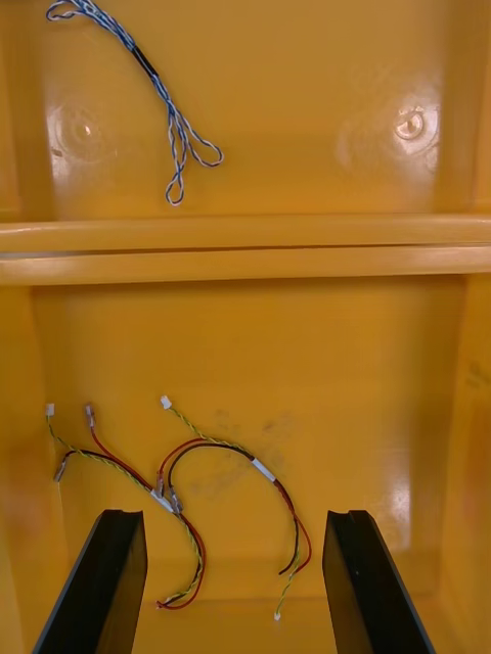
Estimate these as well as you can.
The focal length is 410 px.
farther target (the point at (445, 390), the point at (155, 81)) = the point at (445, 390)
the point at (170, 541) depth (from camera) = 315 millimeters
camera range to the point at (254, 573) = 323 millimeters
